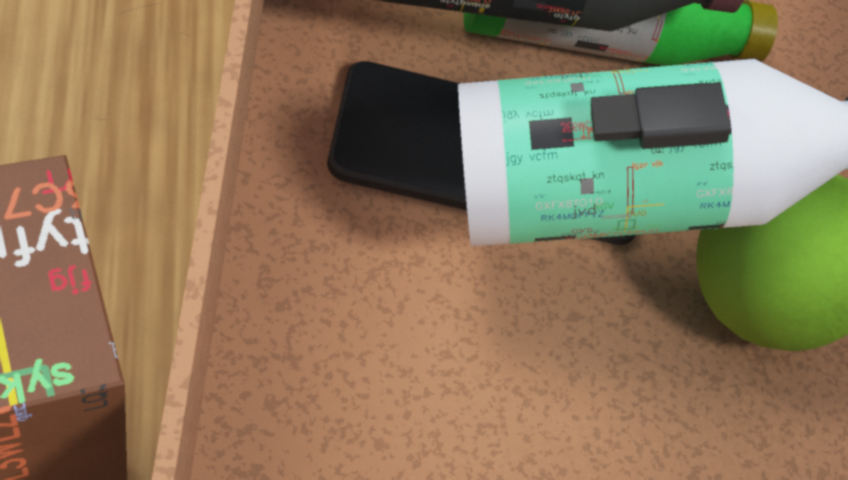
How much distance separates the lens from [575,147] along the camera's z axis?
0.398 meters

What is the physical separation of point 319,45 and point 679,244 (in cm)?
19.5

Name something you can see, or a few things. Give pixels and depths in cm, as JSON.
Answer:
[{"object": "plug", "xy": [663, 116], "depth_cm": 38.4}]

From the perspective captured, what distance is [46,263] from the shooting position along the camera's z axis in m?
0.256

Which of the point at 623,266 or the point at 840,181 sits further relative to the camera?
the point at 623,266

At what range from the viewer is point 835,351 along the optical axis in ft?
1.629

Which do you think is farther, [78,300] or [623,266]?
[623,266]

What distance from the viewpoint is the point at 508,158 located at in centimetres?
39.9

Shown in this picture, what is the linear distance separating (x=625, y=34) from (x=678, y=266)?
4.67 inches

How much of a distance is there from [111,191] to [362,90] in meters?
0.123

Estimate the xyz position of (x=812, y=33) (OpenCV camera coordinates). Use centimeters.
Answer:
(21.6, -11.5, 61.6)

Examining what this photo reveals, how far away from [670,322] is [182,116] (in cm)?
23.5

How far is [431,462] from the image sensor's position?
0.426 meters

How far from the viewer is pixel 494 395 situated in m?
0.448

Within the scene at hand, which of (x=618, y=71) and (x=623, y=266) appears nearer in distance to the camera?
(x=618, y=71)

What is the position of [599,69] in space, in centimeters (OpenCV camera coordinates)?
(8.9, -8.7, 56.4)

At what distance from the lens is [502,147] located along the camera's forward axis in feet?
1.310

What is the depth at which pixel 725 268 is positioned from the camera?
1.473 ft
